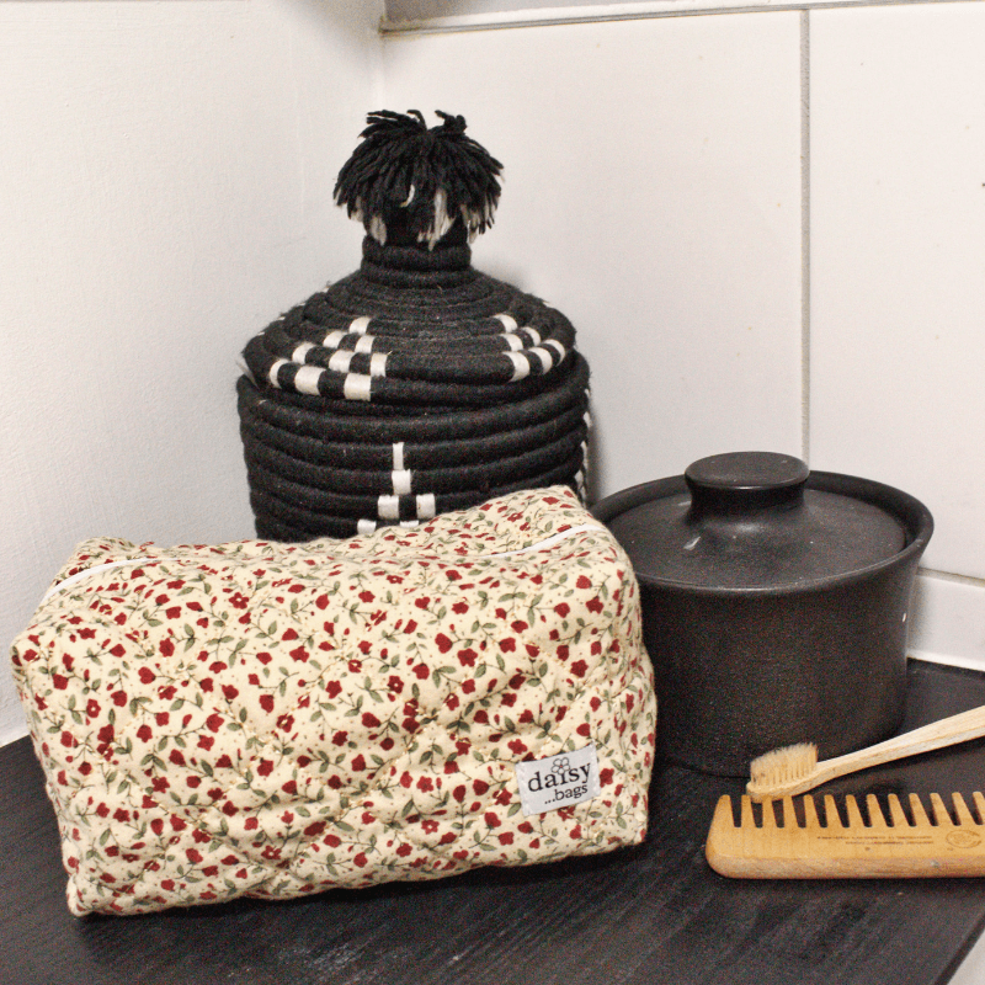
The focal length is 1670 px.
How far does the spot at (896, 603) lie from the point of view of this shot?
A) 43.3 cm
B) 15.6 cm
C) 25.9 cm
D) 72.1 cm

D

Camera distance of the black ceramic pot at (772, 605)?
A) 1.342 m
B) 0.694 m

B

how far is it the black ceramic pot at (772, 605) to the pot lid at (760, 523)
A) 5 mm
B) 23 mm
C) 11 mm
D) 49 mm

D

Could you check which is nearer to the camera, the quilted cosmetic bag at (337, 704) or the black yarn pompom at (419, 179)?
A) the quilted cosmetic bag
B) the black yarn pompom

A

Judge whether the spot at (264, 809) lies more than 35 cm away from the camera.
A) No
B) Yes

B

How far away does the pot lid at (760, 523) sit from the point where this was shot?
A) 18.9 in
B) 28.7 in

B

